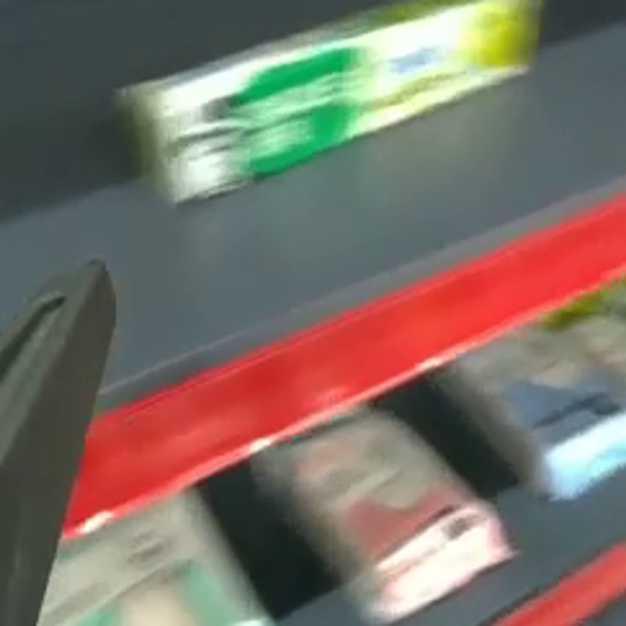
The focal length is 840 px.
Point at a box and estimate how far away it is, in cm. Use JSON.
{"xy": [251, 114], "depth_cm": 40.6}
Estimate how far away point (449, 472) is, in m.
0.81
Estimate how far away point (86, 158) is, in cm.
44.5
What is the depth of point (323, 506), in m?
0.74
